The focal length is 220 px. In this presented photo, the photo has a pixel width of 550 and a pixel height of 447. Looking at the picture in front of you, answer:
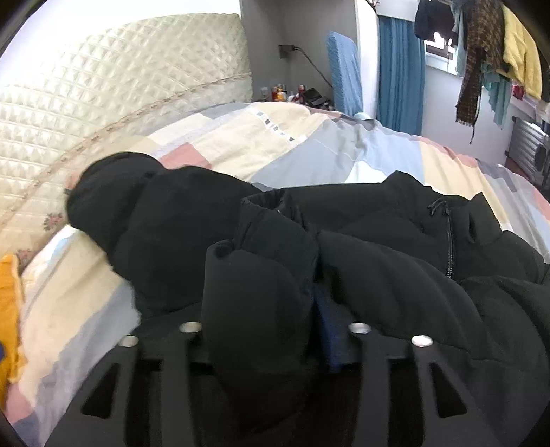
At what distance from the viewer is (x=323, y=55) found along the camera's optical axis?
0.879 meters

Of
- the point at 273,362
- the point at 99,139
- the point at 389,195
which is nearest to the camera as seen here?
the point at 273,362

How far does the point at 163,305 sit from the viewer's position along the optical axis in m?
0.164

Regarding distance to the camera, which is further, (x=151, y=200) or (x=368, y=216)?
(x=368, y=216)

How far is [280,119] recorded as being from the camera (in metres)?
0.543

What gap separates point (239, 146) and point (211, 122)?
113mm

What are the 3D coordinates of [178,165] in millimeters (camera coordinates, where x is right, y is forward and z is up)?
(-183, 373, 111)

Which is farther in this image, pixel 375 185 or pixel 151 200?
pixel 375 185

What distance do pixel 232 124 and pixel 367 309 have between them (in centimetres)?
47.9

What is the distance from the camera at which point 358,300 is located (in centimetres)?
10.8

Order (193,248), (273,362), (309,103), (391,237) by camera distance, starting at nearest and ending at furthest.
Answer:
(273,362) → (193,248) → (391,237) → (309,103)

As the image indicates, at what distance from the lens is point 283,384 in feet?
0.206

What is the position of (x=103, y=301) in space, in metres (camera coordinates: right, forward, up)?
(-0.216, 0.196, -0.096)

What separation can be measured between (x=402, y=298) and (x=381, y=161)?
0.366 meters

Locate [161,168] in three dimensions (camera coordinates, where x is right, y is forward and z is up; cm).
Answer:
(-16.1, 27.2, 8.0)

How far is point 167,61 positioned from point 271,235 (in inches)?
29.43

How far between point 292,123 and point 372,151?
242 millimetres

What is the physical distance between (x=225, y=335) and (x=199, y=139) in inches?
17.02

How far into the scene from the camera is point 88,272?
22.2 centimetres

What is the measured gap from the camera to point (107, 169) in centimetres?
23.6

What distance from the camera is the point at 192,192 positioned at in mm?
205

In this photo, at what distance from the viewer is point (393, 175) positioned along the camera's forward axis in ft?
0.961

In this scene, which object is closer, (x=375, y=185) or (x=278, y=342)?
(x=278, y=342)
